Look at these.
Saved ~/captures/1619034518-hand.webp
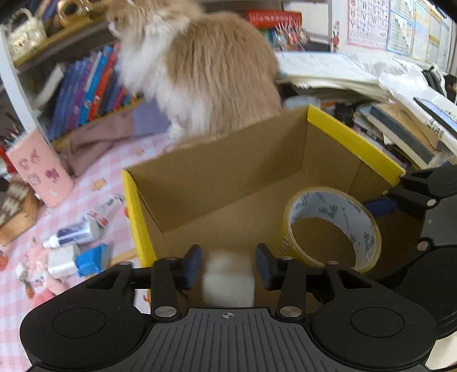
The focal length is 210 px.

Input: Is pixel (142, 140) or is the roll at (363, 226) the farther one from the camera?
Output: Pixel (142, 140).
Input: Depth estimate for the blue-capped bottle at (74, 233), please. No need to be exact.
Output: Approximately 10 in.
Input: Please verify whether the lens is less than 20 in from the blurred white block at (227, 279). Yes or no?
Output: Yes.
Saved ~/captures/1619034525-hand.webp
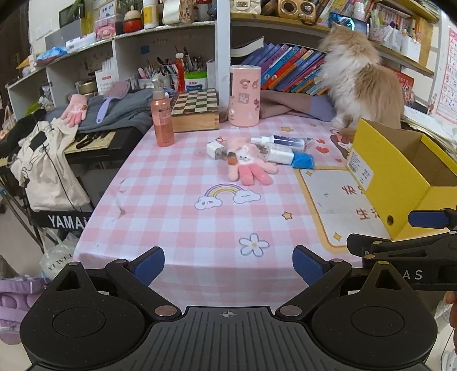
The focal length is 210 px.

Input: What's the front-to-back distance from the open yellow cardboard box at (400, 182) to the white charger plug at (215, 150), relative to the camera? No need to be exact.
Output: Approximately 6 in.
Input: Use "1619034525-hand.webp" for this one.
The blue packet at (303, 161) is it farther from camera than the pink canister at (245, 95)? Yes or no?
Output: No.
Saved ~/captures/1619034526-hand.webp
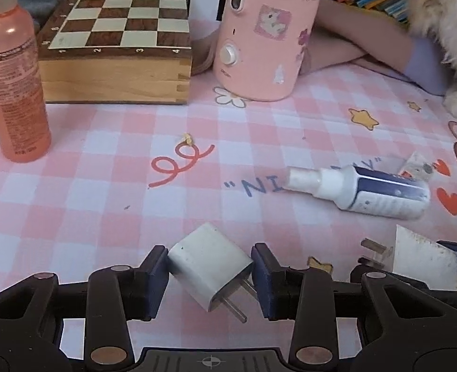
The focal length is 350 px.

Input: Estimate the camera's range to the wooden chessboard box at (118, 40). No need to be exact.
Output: Approximately 11 in.
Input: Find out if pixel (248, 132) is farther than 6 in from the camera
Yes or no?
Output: Yes.
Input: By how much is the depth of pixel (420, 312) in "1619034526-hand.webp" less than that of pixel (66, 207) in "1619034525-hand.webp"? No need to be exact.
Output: 19 in.
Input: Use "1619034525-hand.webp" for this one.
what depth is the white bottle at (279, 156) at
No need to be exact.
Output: Approximately 16 in.
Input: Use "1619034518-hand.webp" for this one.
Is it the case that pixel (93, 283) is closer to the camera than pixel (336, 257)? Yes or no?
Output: Yes.
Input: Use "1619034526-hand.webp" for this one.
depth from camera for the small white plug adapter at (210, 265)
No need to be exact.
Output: Approximately 5 in.
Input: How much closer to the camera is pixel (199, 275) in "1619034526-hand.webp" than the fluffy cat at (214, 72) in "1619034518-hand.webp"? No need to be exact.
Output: 6 in.
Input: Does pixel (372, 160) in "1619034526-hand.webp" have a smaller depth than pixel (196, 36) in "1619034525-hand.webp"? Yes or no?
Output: Yes.
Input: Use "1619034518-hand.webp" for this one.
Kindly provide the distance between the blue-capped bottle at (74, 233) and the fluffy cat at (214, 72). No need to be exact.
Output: Approximately 13 in.
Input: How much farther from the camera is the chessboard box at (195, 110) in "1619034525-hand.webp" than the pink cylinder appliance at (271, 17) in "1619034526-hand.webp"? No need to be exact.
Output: 10 in.
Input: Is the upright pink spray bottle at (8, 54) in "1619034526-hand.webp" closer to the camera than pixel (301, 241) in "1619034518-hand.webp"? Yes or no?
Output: Yes.
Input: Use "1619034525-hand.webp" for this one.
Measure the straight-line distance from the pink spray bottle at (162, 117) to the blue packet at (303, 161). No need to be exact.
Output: Approximately 12 in.
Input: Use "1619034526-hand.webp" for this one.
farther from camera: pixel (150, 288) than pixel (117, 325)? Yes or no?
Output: Yes.
